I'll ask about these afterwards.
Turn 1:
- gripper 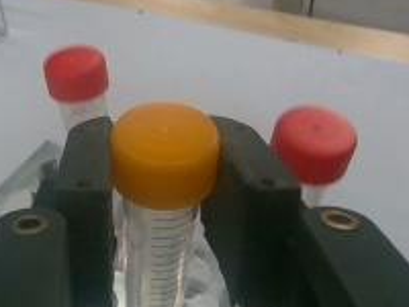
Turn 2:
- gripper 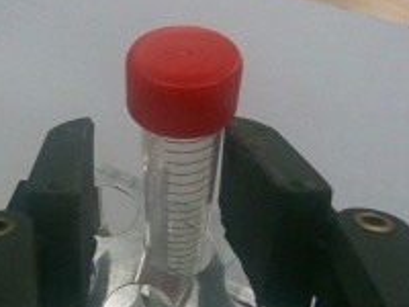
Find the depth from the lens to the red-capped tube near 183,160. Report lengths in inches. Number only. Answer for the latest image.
3.0
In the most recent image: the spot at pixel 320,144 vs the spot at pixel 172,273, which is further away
spot at pixel 320,144
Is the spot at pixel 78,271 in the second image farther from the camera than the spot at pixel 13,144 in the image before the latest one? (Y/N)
N
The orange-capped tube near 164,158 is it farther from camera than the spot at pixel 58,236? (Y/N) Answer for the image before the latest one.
Y
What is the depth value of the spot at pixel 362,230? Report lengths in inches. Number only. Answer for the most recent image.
3.0
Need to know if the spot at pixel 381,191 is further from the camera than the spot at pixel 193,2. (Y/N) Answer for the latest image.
N
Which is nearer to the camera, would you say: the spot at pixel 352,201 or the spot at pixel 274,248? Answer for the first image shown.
spot at pixel 274,248
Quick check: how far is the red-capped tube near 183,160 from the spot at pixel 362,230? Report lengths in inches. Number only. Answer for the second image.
1.2
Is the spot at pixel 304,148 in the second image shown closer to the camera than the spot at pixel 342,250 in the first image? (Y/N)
N
